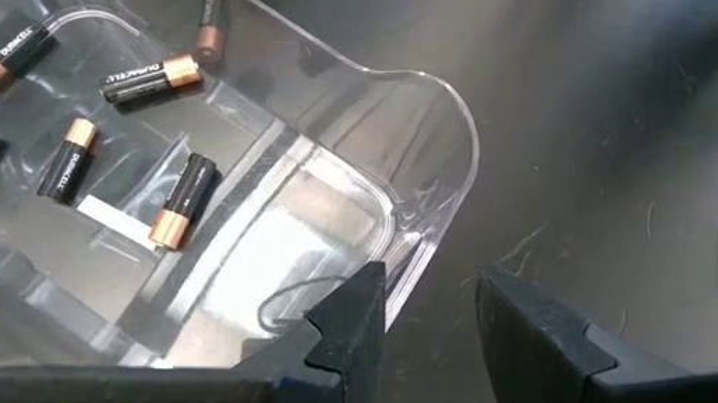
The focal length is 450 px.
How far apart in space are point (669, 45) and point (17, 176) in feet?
1.310

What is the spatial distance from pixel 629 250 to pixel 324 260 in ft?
0.572

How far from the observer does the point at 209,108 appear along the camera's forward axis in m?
0.258

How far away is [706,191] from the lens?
26.0cm

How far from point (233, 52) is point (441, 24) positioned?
12.9 cm

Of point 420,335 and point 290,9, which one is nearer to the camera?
point 420,335

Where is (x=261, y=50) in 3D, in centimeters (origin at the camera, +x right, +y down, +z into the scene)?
(-5.7, -8.9, 27.1)

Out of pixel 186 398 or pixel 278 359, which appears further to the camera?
pixel 278 359

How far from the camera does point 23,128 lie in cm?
24.9

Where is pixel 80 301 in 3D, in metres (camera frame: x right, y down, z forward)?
(-0.136, 0.049, 0.228)

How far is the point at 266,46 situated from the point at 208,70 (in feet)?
0.120

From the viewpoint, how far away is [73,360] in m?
0.220

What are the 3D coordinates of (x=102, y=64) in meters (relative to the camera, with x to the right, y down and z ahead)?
(-0.143, -0.076, 0.262)

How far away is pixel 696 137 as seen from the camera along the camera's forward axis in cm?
27.1

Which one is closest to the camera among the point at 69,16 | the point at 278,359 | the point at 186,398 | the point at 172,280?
the point at 186,398

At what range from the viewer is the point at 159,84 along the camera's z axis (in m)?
0.249

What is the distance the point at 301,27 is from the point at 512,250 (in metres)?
0.183

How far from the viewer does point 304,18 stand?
281 millimetres

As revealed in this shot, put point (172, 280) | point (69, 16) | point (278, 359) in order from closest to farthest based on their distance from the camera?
point (278, 359)
point (172, 280)
point (69, 16)

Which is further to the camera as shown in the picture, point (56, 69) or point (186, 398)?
point (56, 69)

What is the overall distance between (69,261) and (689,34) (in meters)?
0.403

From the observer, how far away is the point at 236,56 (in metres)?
0.268

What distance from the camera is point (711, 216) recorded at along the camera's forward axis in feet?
0.836
